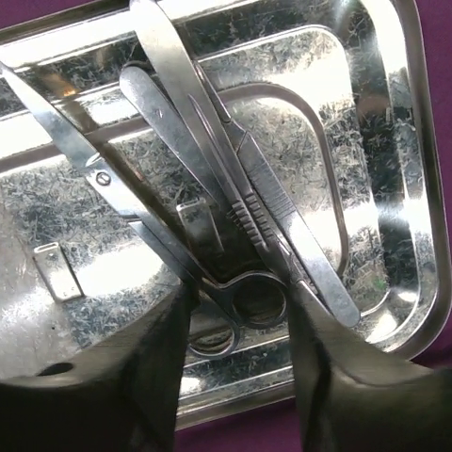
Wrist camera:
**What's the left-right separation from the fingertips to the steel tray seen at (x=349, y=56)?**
40 millimetres to the right

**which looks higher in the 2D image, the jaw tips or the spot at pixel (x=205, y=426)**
the jaw tips

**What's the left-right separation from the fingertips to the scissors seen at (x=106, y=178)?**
46 millimetres to the left

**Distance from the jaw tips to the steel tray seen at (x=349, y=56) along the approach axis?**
~52 millimetres

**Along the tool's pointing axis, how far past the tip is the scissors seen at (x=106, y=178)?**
~20 millimetres

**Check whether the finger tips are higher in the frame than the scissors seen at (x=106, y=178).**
no

